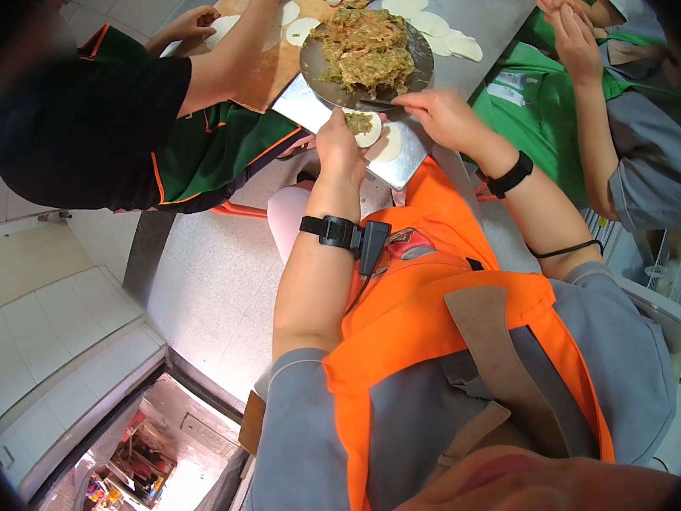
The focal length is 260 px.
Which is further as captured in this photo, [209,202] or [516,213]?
[209,202]

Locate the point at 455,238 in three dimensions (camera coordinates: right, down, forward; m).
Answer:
(0.224, -0.034, 0.477)

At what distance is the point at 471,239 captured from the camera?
0.483m

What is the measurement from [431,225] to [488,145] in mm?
254

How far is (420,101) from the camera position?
0.310 m

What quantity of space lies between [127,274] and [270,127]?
146.6 cm

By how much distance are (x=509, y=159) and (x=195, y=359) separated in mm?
1651

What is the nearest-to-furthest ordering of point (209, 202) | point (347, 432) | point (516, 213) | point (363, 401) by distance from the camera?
point (347, 432) < point (363, 401) < point (516, 213) < point (209, 202)

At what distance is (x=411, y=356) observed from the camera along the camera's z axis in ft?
0.685

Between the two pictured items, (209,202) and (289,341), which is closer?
(289,341)

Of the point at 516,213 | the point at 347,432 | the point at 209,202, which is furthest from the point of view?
the point at 209,202

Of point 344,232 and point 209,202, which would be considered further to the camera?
point 209,202

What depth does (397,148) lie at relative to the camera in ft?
1.366

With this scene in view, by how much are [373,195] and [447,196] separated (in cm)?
55.8

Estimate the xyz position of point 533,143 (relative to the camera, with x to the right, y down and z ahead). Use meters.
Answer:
(0.393, -0.235, 0.392)

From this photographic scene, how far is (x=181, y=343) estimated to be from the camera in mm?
1280

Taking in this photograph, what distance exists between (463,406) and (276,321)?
239mm

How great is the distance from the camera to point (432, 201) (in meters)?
0.524

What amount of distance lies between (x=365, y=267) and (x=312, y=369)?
142 mm

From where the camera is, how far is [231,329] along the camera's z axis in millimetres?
1228

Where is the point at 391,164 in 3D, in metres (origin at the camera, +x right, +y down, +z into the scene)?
(0.087, -0.156, 0.424)

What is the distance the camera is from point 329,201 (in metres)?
0.319

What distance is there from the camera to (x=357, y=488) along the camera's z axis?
0.129 metres
